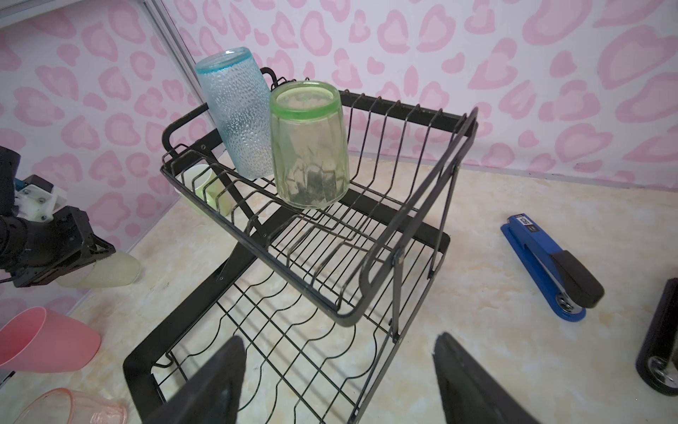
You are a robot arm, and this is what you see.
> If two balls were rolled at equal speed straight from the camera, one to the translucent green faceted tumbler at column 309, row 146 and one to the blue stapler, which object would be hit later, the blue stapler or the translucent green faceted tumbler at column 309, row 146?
the blue stapler
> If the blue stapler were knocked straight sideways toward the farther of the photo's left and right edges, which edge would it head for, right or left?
left
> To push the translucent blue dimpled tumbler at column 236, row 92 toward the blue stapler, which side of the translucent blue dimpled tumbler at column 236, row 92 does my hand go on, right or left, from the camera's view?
left
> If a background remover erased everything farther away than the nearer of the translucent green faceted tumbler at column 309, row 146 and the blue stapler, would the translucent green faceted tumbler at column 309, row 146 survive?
yes
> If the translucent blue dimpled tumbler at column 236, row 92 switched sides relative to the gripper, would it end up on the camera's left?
no
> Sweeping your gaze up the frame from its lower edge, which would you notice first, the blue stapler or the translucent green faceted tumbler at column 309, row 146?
the blue stapler
